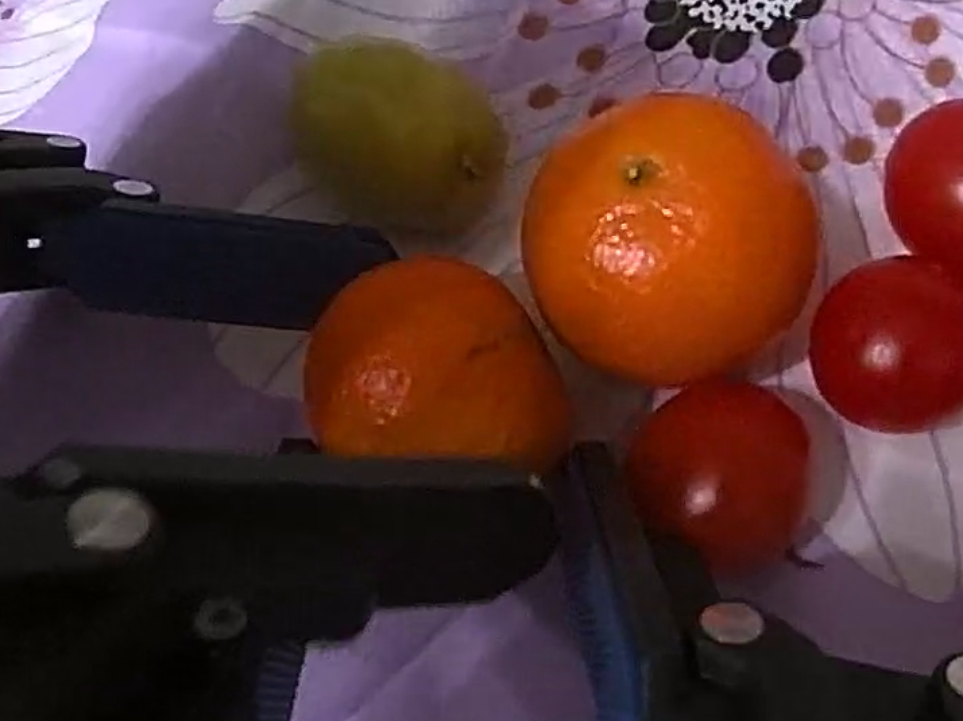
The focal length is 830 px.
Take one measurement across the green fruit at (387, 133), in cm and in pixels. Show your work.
Real size ≈ 4.2 cm
Endpoints: (292, 121), (506, 149)
Apparent size = √((506 − 292)² + (149 − 121)²) = 216 px
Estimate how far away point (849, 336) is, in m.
0.11
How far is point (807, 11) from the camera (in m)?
0.15
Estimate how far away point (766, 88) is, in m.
0.15
